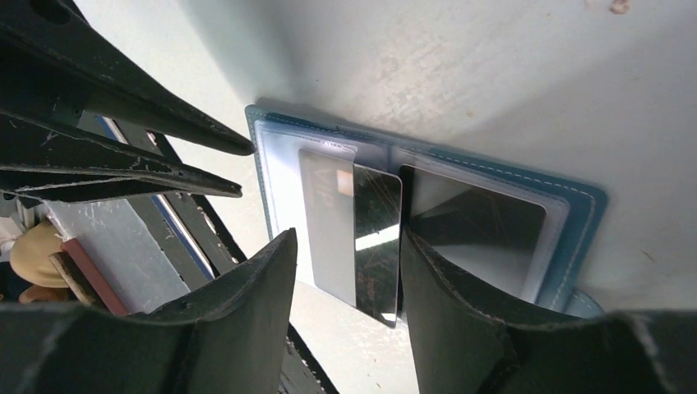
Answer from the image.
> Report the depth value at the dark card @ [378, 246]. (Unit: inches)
It's roughly 6.2 inches from the lens.
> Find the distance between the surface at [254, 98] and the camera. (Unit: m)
Somewhere near 0.181 metres.
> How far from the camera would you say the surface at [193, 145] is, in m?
Around 0.238 metres.
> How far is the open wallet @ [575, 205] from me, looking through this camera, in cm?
11.1 centimetres.
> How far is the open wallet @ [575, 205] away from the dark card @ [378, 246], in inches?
The distance is about 3.0 inches.
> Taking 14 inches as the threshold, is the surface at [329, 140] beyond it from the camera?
Nope
